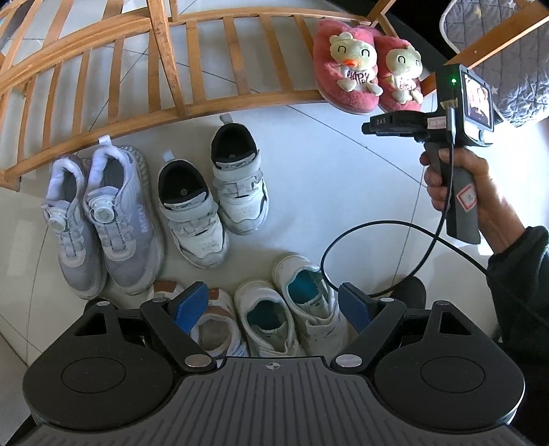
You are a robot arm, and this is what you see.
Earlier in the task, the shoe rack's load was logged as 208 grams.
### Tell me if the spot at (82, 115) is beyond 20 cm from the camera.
yes

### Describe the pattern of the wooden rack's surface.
Parallel slats with gaps between

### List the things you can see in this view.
There are several pairs of shoes, a wooden slatted rack, pink slippers with plush toys on them, a hand holding a black device with a cable, a tiled floor and a black gripper.

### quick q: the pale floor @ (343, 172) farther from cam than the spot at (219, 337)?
yes

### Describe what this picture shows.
A wrist-mounted camera looks down past a black gripper at pairs of shoes on a pale tiled floor beside a wooden rack, while a person's hand holds a black handheld device with a cable at the right.

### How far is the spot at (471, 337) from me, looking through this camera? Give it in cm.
approx. 5.7 cm

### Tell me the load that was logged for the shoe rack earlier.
The logged load for the shoe rack was 208 grams.

